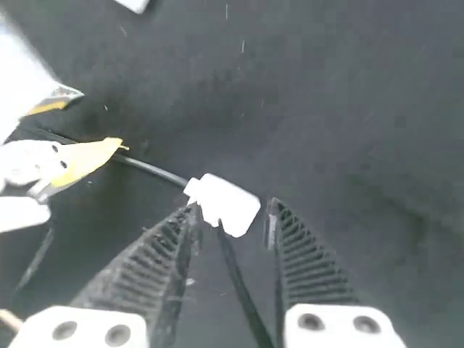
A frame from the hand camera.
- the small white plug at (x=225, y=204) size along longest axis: 6.0 centimetres
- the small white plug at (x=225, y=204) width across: 3.7 centimetres
